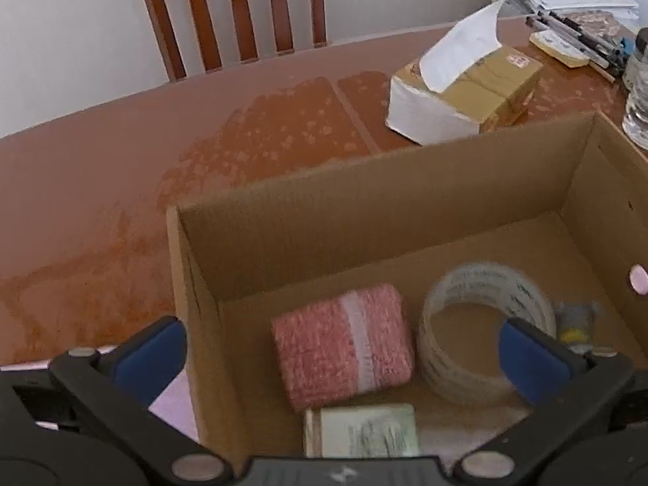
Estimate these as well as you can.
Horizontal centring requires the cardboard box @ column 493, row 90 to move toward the left.
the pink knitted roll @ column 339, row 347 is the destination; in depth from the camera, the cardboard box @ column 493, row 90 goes closer
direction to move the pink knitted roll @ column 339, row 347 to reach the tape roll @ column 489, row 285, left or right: right
